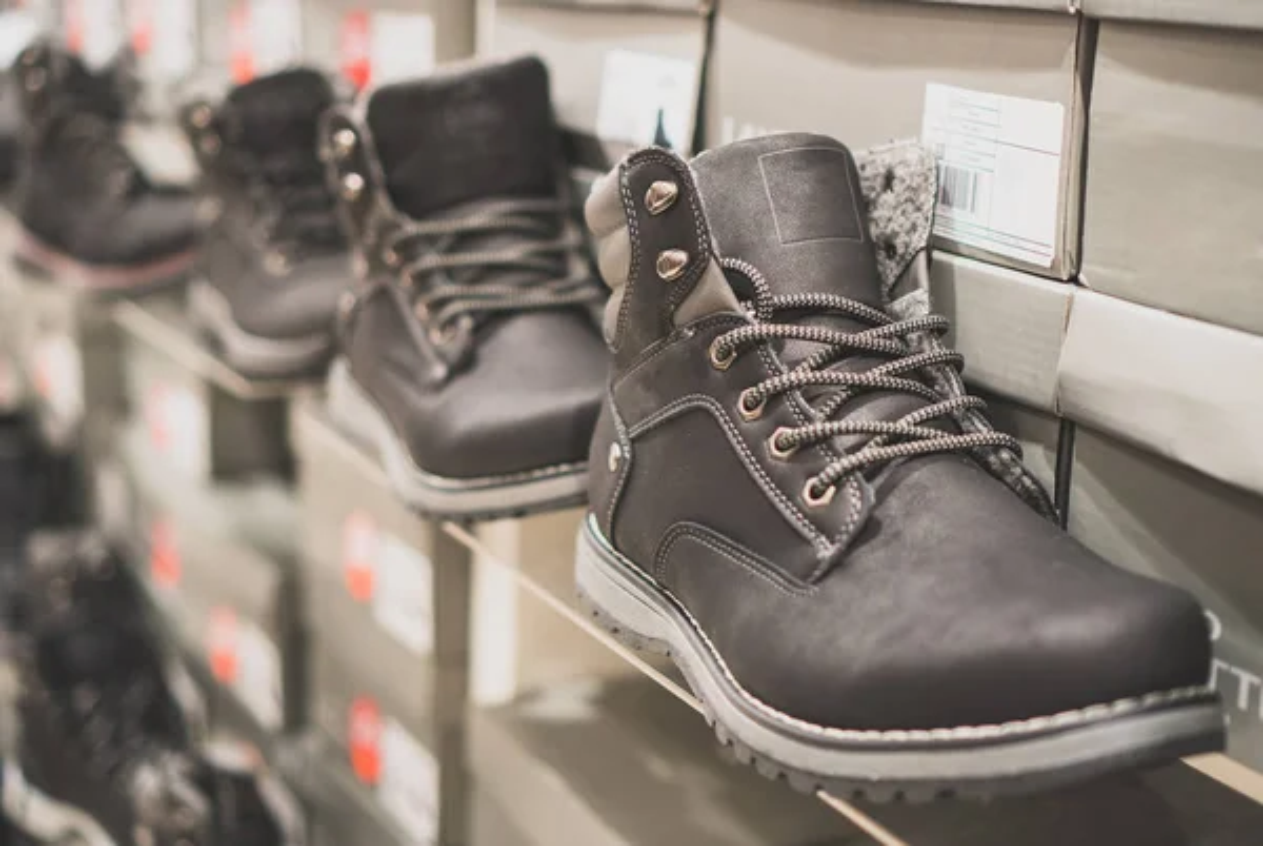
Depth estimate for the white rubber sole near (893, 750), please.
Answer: roughly 81.2 cm
